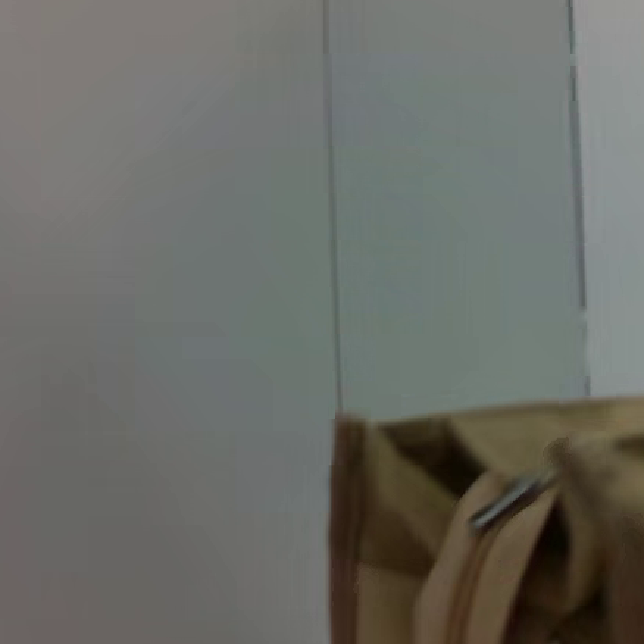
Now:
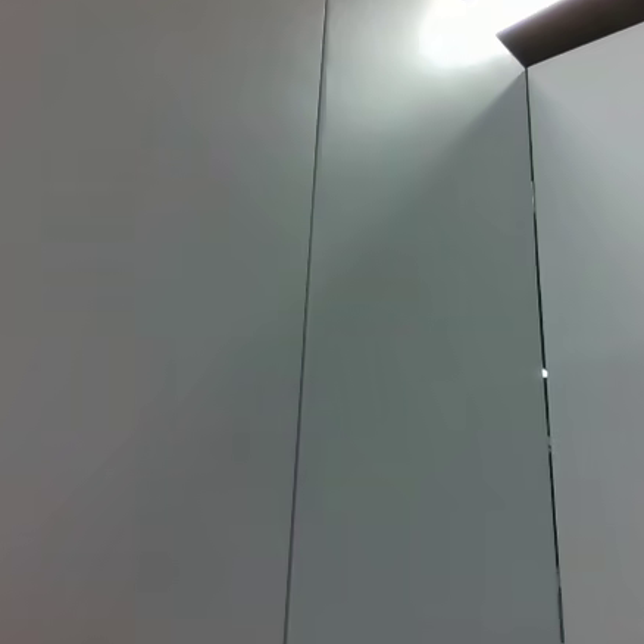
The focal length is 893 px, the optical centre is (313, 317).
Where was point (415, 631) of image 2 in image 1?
[448, 229]
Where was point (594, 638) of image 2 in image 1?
[610, 224]
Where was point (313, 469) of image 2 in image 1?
[348, 91]
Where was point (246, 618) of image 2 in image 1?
[300, 227]
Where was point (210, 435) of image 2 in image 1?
[249, 65]
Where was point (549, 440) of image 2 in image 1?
[574, 42]
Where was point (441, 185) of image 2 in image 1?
out of view
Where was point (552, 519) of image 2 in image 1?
[575, 121]
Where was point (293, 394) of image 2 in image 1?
[322, 17]
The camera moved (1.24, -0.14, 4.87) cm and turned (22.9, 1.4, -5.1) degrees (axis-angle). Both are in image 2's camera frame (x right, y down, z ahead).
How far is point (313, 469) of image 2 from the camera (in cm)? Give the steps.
Same point in image 1: (348, 91)
Lens distortion: small
Corrected for the turn = (348, 91) rotated by (-22.9, -1.4, 5.1) degrees = (329, 456)
Shift in x = 329 - 313 = 16 px
Pixels from centre = 329 - 313 = 16 px
Depth = (focal length * move right - pixels from centre * move ahead) / shift = (893 * 1.24 - 16 * 4.87) / 16 = (1107.32 - 77.92) / 16 = 1029.4 / 16 = 64.3 cm
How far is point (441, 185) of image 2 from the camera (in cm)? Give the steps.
Same point in image 1: out of view, so can't triangulate
Estimated depth: about 90.5 cm
